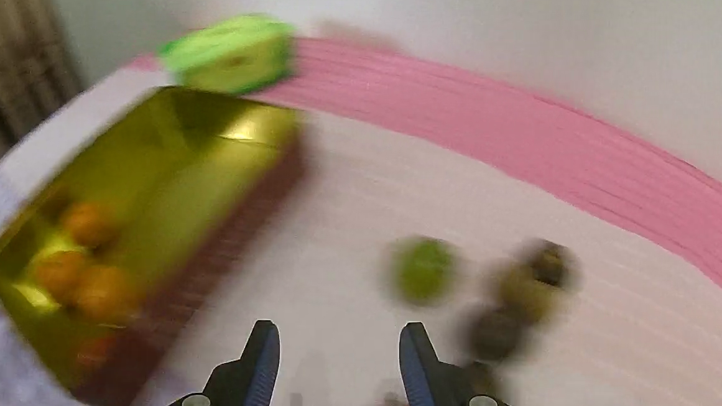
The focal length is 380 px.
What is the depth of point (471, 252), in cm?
23.8
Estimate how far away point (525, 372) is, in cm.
18.5
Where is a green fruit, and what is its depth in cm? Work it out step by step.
Location: (426, 261)
Edges: (395, 267), (453, 275)
Size in the image = sqrt((453 - 395)^2 + (275 - 267)^2) = 59 px
Real size ≈ 3.3 cm
Distance from the camera = focal length * real size / size in the image = 380 * 3.3 / 59 = 21.3 cm
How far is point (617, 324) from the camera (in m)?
0.193
